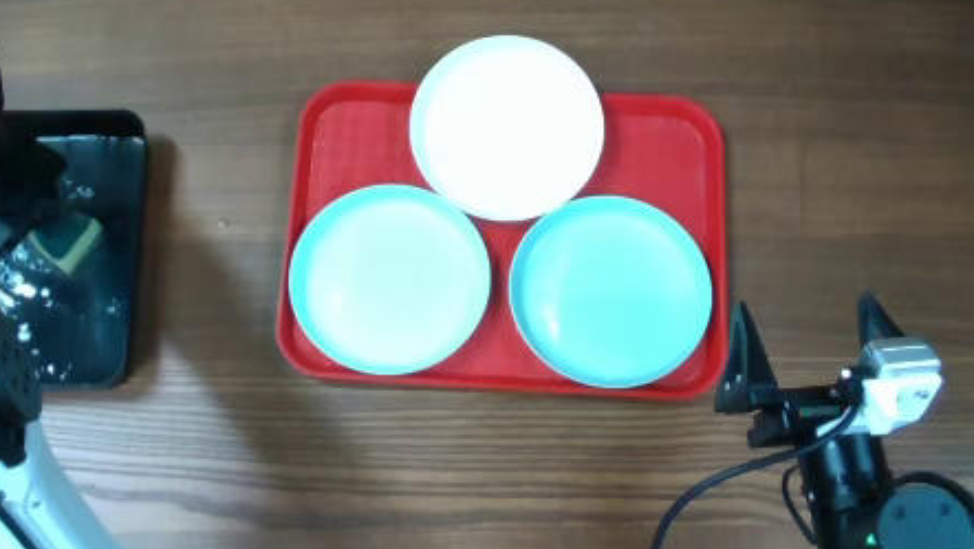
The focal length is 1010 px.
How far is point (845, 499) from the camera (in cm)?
66.7
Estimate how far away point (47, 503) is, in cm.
58.4
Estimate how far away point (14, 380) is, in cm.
53.5
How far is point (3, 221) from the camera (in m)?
0.857
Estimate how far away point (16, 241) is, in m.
0.867
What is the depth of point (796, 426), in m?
0.679
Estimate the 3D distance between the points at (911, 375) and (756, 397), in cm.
11.8
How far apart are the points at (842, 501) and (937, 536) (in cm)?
8.5
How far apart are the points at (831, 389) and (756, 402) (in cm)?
5.0
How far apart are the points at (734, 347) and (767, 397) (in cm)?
6.2
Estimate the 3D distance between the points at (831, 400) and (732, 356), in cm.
7.9
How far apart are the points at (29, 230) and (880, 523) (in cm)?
70.9
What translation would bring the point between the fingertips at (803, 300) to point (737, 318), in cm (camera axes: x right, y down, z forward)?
-5.2, 1.3, -0.9
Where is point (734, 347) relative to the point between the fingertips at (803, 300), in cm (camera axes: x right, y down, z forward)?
-5.3, 3.4, -1.0
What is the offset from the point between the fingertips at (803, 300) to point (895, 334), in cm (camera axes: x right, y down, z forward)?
5.7, 2.3, -2.6
